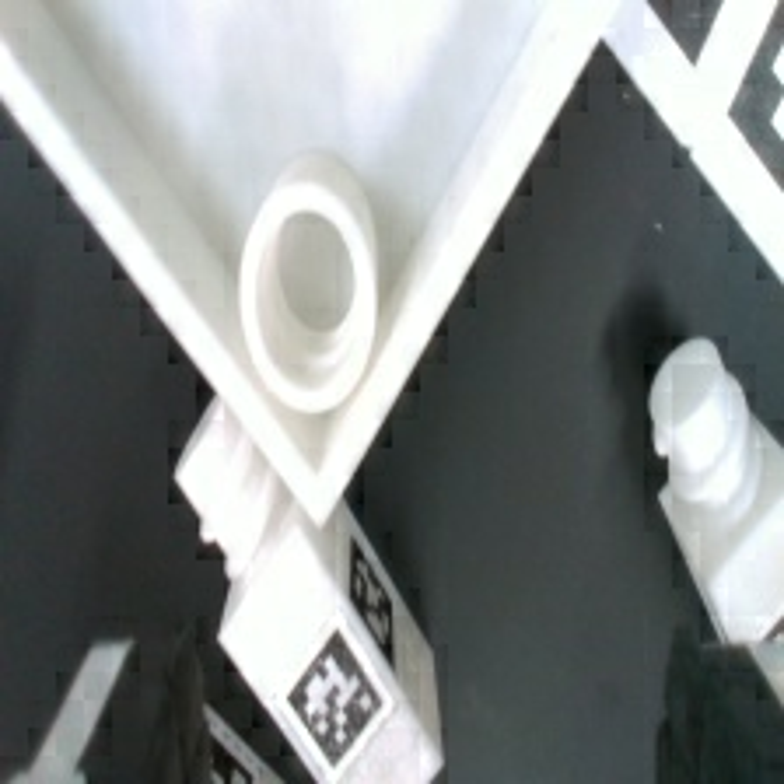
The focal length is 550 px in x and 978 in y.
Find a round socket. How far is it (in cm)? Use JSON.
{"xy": [306, 281], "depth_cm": 16.3}
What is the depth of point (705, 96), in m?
0.16
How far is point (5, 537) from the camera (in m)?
0.18
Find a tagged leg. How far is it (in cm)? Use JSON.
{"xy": [327, 659], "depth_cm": 16.4}
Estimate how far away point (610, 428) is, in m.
0.18
